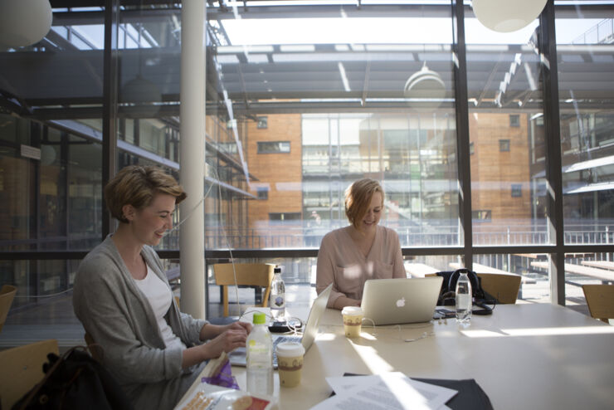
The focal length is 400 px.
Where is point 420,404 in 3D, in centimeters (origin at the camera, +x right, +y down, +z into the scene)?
(28, 50, 100)

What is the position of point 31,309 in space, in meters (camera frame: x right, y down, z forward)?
(-2.41, 0.92, 3.49)

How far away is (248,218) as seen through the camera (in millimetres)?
3637

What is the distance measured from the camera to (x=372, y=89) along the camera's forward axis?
3.74 m

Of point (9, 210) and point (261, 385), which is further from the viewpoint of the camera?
point (9, 210)

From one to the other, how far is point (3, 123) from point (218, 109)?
1856 mm

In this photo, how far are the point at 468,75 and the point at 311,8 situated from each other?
5.16 ft

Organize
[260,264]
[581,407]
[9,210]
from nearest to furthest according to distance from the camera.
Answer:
[581,407] → [260,264] → [9,210]

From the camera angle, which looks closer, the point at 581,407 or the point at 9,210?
the point at 581,407

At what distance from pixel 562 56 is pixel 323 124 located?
2266 mm

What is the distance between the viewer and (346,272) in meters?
2.27

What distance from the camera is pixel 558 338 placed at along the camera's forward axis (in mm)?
1591

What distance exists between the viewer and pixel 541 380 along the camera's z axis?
1188 millimetres

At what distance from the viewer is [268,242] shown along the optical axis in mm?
3582

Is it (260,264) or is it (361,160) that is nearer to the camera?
(260,264)

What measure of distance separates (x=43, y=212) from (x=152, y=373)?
2.83m

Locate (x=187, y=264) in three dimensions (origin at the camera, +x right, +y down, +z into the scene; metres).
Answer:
(-0.96, 0.48, 3.22)

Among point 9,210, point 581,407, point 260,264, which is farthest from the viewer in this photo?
point 9,210

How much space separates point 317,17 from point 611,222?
3222 millimetres

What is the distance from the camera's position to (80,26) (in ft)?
11.9

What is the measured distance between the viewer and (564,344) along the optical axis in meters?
1.51

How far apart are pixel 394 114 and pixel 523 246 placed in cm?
164

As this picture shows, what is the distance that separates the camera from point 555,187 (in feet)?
11.7
